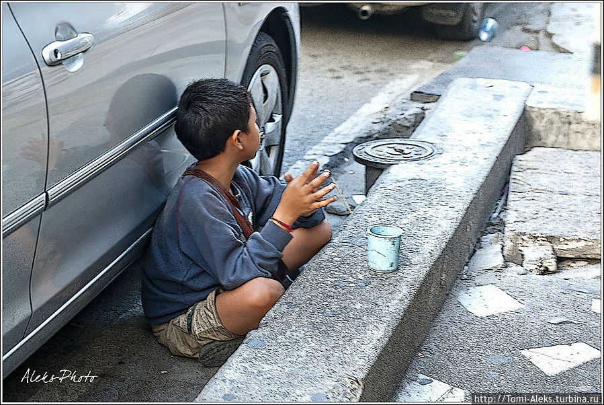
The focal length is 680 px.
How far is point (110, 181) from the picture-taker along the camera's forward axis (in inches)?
84.5

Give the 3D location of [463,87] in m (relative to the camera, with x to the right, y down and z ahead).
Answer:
(1.05, -0.75, 4.41)

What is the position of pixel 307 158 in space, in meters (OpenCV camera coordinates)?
(0.04, -0.29, 4.48)

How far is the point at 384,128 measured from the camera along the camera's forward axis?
468cm

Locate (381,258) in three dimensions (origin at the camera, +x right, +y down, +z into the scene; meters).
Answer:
(0.26, 0.18, 2.22)

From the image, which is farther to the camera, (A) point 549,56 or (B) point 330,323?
(A) point 549,56

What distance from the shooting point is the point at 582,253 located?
9.30 ft

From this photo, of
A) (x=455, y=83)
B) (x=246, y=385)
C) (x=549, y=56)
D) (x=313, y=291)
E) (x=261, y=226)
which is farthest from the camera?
(x=549, y=56)

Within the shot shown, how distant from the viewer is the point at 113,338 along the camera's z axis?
8.45 ft

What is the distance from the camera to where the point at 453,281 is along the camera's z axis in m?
2.66

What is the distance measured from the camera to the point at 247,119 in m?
2.43

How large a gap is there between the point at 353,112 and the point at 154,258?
343 centimetres

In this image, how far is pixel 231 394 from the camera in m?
1.68

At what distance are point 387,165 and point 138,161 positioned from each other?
1.40 m

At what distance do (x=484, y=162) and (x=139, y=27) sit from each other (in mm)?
1737

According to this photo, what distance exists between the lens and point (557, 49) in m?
7.31

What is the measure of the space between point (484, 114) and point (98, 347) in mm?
2478

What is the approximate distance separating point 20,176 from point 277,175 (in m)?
2.09

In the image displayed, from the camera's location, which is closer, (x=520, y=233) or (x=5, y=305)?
(x=5, y=305)

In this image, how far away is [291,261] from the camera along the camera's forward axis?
273cm

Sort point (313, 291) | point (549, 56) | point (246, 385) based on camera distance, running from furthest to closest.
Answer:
point (549, 56) > point (313, 291) > point (246, 385)

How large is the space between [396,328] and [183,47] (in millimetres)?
1257

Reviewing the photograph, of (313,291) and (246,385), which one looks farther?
(313,291)
